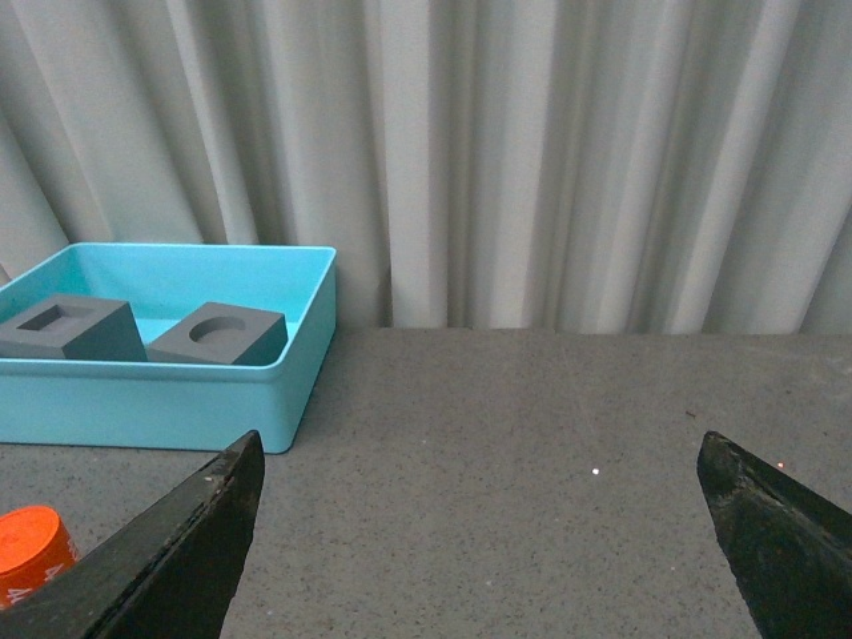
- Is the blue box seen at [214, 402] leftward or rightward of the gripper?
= left
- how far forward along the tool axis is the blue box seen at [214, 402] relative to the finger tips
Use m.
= 0.265
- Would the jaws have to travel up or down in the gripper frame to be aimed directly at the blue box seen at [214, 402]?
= down
